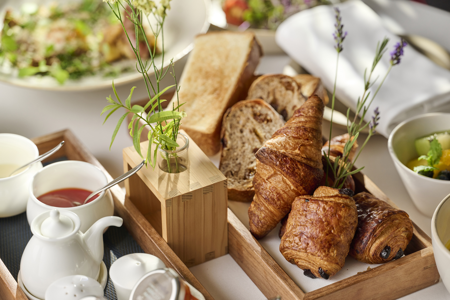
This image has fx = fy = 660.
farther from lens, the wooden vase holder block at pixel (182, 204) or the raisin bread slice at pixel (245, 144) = the raisin bread slice
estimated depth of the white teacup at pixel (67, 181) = 0.587m
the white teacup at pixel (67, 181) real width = 0.073m
